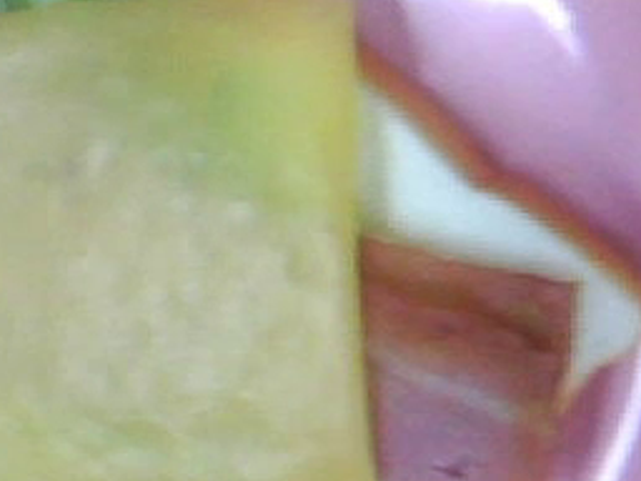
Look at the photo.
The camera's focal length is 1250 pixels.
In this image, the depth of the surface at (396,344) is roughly 8.1 inches.
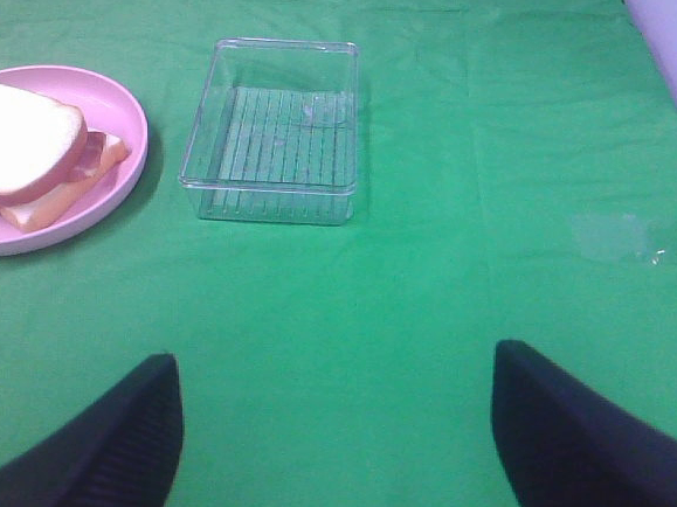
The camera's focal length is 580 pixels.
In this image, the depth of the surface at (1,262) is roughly 16.7 inches.
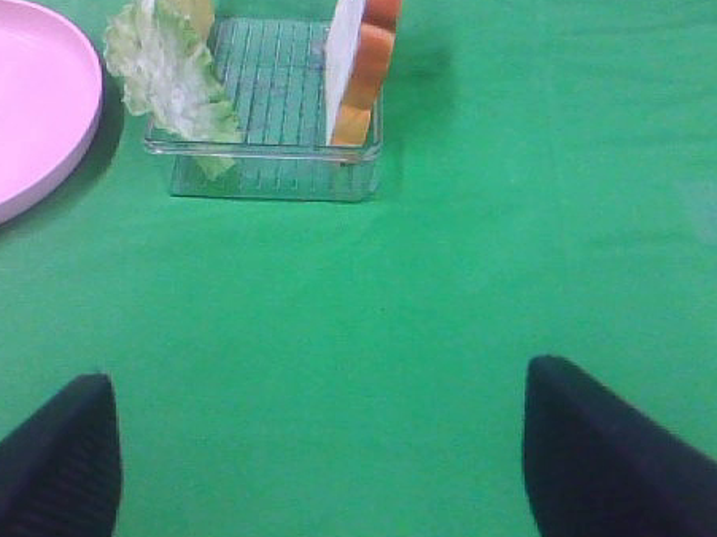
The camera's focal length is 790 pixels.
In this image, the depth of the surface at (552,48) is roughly 21.7 inches.
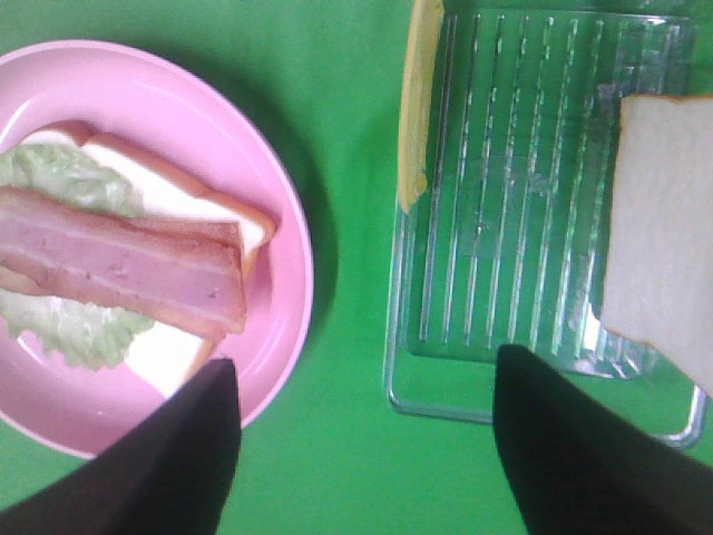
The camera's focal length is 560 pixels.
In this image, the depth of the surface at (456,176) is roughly 11.0 inches.
